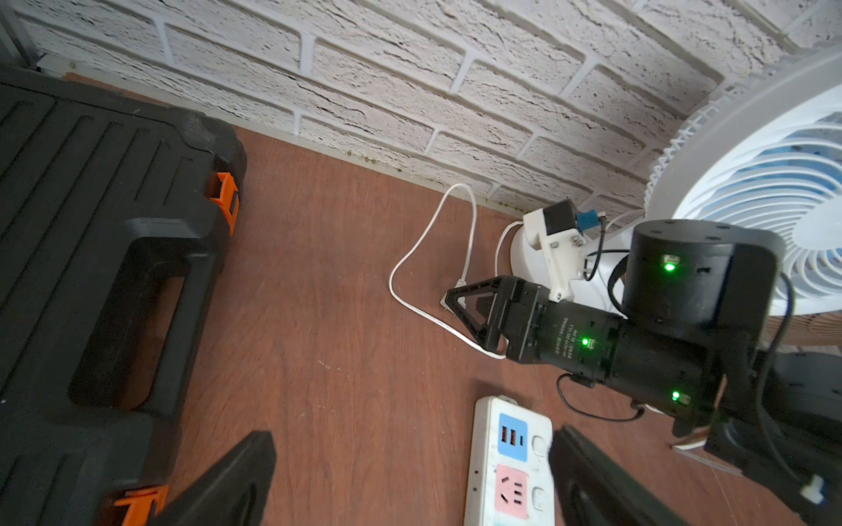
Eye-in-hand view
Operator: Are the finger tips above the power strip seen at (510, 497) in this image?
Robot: yes
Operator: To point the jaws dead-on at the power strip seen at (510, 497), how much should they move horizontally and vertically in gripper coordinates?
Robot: right 83 mm; down 203 mm
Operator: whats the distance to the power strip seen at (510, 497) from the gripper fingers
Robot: 235 mm
